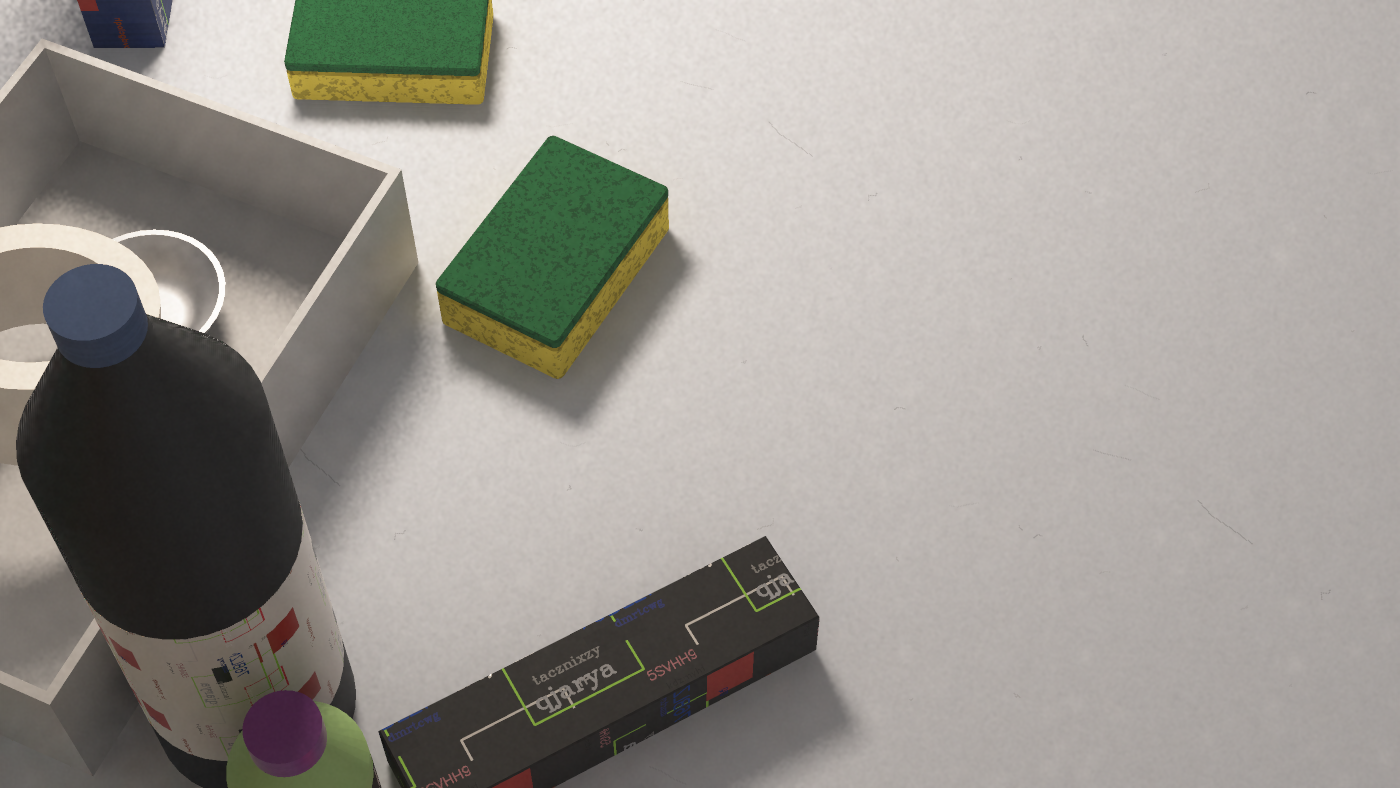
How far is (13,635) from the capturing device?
971mm

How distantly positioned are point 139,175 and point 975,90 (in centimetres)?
43.7

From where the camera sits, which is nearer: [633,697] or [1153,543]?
[633,697]

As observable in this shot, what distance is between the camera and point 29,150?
1.08 meters

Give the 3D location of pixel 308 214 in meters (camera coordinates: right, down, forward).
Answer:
(-0.196, -0.090, 1.083)

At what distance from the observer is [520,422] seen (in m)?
1.03

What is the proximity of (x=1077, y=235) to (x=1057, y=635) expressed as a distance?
0.23 m

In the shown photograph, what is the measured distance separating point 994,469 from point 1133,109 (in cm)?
23.7

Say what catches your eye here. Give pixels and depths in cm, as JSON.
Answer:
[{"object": "bottle", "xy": [177, 519], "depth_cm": 73.7}, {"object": "sponge", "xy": [553, 256], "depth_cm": 104.5}]

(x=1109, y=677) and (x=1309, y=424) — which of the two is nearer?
(x=1109, y=677)

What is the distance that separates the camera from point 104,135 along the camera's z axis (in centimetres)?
110.7

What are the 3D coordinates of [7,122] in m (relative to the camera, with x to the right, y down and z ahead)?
(-0.337, -0.132, 1.054)

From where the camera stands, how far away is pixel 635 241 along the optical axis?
105.5 cm

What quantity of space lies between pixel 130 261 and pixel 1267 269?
1.815 ft

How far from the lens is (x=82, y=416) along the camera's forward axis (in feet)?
2.34

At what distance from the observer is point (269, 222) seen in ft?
3.59

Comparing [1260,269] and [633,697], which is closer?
[633,697]

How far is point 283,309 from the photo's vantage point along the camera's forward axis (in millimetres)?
1066
